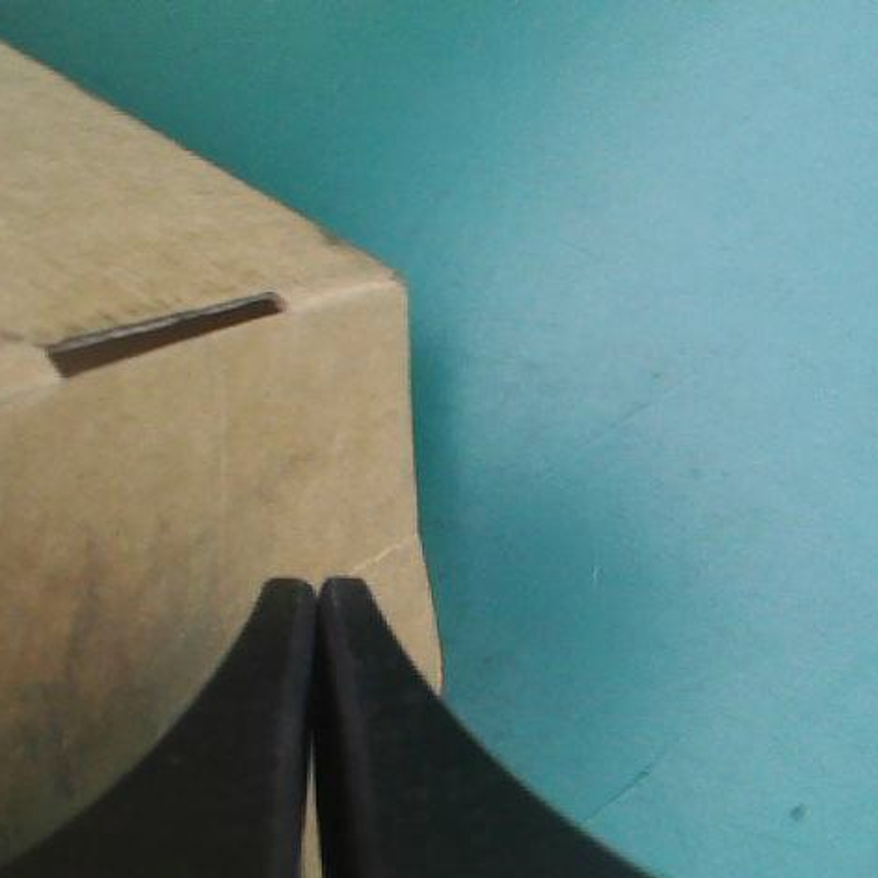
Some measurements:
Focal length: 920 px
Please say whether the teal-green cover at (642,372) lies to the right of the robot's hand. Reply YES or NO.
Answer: YES
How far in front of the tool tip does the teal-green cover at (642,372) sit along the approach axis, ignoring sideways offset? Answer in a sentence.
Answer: The axial distance from the jaws to the teal-green cover at (642,372) is 13.6 centimeters.
